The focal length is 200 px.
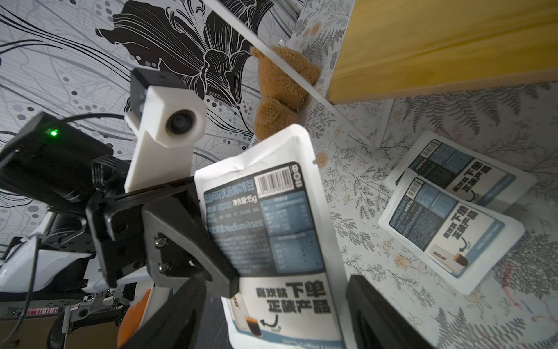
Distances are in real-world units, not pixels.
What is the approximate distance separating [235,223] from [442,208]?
0.862 feet

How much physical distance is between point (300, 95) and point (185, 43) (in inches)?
15.47

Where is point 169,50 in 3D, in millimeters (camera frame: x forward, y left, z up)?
(580, 317, 344)

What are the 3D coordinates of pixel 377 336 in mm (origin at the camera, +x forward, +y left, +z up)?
(70, -36, -54)

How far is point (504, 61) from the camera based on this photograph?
0.13 m

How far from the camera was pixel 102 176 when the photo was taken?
173 mm

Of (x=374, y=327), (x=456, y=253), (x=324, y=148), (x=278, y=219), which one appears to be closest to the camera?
(x=374, y=327)

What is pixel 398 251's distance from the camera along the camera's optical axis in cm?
28.7

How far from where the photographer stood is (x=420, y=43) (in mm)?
177

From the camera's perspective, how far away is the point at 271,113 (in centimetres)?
47.5

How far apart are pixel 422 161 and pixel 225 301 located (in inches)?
12.15

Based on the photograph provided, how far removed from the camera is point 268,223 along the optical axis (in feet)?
0.33

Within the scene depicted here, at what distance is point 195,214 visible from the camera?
0.16 meters

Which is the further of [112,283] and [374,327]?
[112,283]

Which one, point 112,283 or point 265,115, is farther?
point 265,115

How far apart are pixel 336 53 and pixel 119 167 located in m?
0.52

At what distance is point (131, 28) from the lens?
20.53 inches
